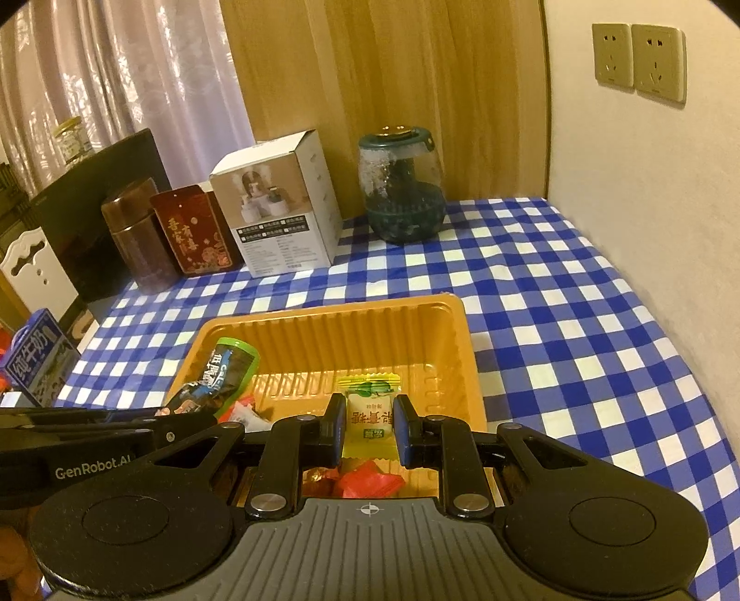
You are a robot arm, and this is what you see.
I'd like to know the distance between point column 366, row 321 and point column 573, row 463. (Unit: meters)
0.261
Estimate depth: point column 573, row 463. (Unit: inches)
2.6
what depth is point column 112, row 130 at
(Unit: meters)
1.039
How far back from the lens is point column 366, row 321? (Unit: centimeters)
32.0
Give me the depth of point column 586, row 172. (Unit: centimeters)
41.5
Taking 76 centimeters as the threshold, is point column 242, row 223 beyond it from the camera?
No.
